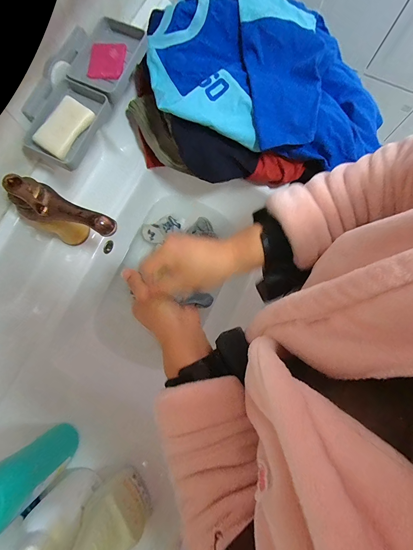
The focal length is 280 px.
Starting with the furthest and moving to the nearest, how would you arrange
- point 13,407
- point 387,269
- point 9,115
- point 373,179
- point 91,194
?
point 91,194
point 13,407
point 9,115
point 373,179
point 387,269

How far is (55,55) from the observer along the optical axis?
431 millimetres

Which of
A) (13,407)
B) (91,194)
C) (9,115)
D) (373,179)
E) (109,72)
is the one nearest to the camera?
(373,179)

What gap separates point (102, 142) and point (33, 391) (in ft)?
1.657

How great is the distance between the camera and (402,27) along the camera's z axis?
1.977ft

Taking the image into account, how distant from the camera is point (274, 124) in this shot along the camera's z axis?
475 millimetres

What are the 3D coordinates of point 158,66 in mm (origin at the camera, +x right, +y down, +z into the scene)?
(-85, -370, 491)

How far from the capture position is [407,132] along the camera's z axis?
75.8 cm

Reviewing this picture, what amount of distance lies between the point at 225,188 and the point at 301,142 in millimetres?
207

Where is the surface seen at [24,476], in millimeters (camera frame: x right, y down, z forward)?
(-236, 261, 359)

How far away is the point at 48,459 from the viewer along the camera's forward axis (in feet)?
1.343

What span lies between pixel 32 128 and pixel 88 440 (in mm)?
548

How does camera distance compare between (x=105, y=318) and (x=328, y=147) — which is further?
(x=105, y=318)

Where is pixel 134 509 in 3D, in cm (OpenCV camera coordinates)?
(-10.8, 35.1, 41.5)

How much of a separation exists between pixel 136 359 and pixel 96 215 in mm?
348

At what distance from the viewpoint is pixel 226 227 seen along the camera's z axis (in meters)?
0.679

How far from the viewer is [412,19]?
577mm

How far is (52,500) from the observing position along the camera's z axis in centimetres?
40.2

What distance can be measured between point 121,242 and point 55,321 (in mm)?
216

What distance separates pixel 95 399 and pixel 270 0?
2.650ft

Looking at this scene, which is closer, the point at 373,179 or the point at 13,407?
the point at 373,179

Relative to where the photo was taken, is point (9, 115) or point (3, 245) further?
point (3, 245)

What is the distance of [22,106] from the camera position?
42.1cm
